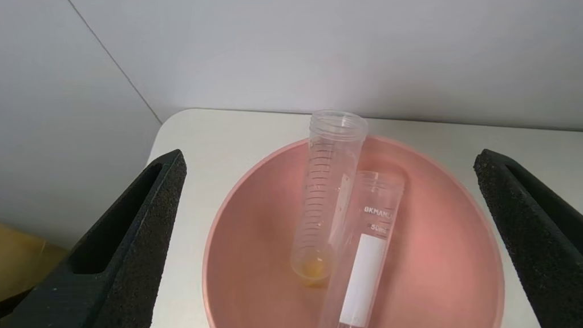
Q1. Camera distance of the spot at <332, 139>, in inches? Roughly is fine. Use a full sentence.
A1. From the viewpoint of this photo, the spot at <332, 139> is 9 in away.

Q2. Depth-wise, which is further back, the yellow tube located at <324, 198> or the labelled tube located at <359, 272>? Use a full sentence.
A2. Of the yellow tube located at <324, 198> and the labelled tube located at <359, 272>, the more remote from the camera is the yellow tube.

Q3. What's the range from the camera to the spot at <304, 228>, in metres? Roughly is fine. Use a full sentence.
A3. From the viewpoint of this photo, the spot at <304, 228> is 0.25 m away.

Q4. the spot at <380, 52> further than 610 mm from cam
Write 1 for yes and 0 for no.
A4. 0

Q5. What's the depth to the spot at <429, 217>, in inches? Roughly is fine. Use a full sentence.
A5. From the lens, the spot at <429, 217> is about 9 in away.

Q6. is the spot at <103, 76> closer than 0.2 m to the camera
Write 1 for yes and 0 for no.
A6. 0

